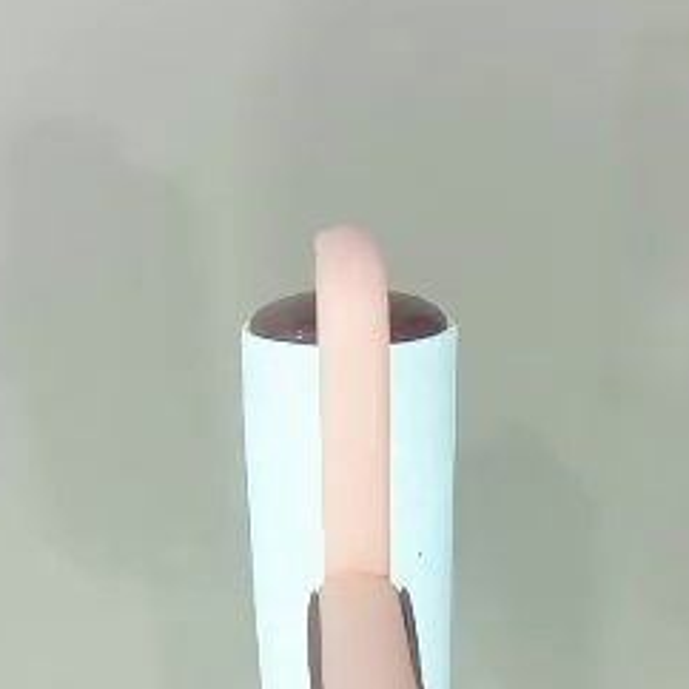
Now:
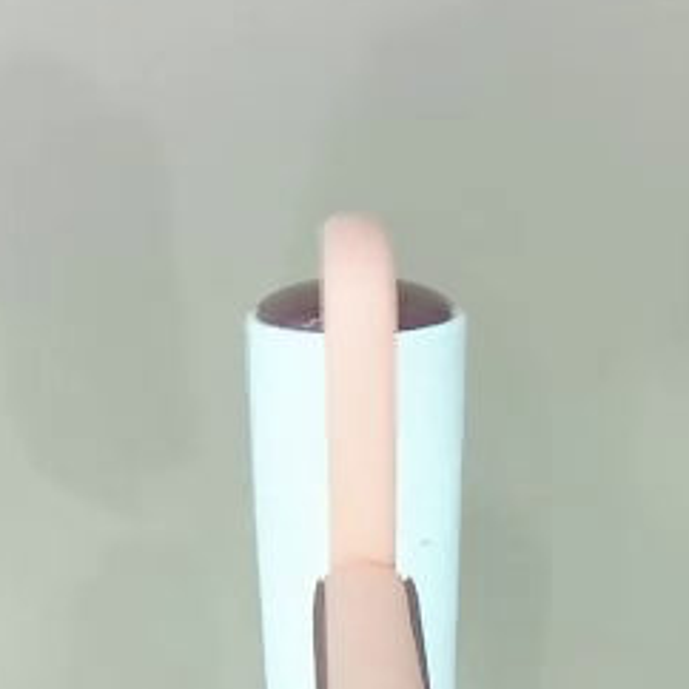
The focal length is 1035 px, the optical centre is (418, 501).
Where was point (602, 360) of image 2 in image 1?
[522, 298]
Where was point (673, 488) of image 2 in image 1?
[632, 422]
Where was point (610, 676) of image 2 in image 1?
[605, 635]
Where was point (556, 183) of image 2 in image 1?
[429, 118]
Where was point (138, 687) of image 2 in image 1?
out of view
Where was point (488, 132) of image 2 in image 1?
[343, 80]
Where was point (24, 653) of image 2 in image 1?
out of view
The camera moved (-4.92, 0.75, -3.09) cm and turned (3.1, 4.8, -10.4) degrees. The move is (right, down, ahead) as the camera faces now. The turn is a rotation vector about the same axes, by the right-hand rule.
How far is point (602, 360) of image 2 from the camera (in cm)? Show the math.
Same point in image 1: (522, 298)
Lens distortion: small
Corrected for the turn = (522, 298) rotated by (-3.1, -4.8, 10.4) degrees = (464, 370)
Shift in x = 464 - 602 = -138 px
Pixels from centre = 464 - 418 = 46 px
Depth = (focal length * move right - pixels from centre * move ahead) / shift = (1035 * (-4.92) - 46 * (-3.09)) / (-138) = (-5092.2 - (-142.14)) / (-138) = -4950.06 / (-138) = 35.9 cm
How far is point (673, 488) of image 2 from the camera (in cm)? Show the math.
Same point in image 1: (632, 422)
Lens distortion: small
Corrected for the turn = (632, 422) rotated by (-3.1, -4.8, 10.4) degrees = (549, 510)
Shift in x = 549 - 673 = -124 px
Pixels from centre = 549 - 418 = 131 px
Depth = (focal length * move right - pixels from centre * move ahead) / shift = (1035 * (-4.92) - 131 * (-3.09)) / (-124) = (-5092.2 - (-404.79)) / (-124) = -4687.41 / (-124) = 37.8 cm
